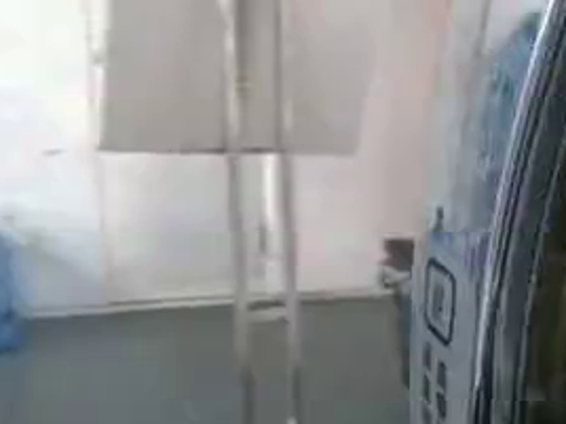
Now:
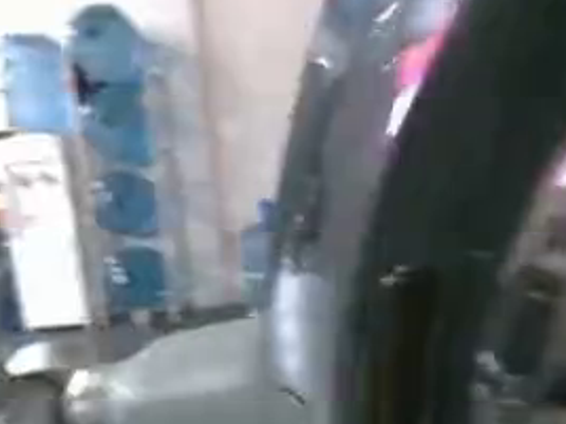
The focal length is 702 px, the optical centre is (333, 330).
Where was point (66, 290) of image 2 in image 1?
out of view
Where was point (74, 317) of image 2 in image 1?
out of view
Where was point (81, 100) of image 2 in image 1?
out of view
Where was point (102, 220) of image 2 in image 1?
out of view
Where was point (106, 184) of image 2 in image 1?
out of view
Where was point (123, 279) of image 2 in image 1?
out of view
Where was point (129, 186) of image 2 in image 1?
out of view
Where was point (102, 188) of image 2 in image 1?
out of view
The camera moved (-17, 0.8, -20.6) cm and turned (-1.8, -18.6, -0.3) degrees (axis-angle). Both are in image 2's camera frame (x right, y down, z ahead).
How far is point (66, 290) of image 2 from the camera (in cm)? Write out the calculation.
Match in image 1: out of view, so can't triangulate
Estimated depth ≈ 294.6 cm
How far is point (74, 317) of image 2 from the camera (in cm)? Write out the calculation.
Match in image 1: out of view, so can't triangulate
Estimated depth ≈ 297.5 cm
